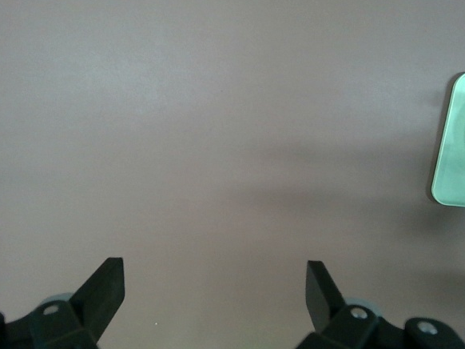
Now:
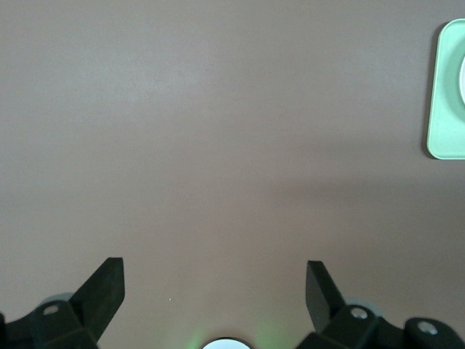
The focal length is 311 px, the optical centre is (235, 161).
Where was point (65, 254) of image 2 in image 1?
[46, 266]
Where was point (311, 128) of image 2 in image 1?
[321, 161]
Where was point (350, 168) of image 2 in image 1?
[355, 204]
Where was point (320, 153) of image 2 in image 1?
[327, 186]
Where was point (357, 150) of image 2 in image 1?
[364, 188]
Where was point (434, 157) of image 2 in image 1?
[436, 201]
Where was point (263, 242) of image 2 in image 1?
[259, 272]
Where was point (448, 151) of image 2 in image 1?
[451, 198]
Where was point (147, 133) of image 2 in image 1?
[151, 148]
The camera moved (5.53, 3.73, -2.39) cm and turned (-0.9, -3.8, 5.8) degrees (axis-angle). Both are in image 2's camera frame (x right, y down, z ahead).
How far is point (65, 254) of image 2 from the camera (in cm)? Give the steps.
In image 1: (46, 266)
Lens distortion: small
Corrected for the turn = (46, 266) rotated by (0.9, 3.8, -5.8) degrees = (85, 274)
Parallax in x = 85 - 65 = 20 px
Pixels from centre = 85 - 235 = -150 px
Depth = (focal length * move right - pixels from centre * move ahead) / parallax = (311 * 5.53 - (-150) * (-2.39)) / 20 = (1719.83 - 358.5) / 20 = 1361.33 / 20 = 68.1 cm
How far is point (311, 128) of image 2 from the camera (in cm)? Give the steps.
In image 1: (321, 161)
Lens distortion: small
Corrected for the turn = (321, 161) rotated by (0.9, 3.8, -5.8) degrees = (343, 146)
Parallax in x = 343 - 311 = 32 px
Pixels from centre = 343 - 235 = 108 px
Depth = (focal length * move right - pixels from centre * move ahead) / parallax = (311 * 5.53 - 108 * (-2.39)) / 32 = (1719.83 - (-258.12)) / 32 = 1977.95 / 32 = 61.8 cm
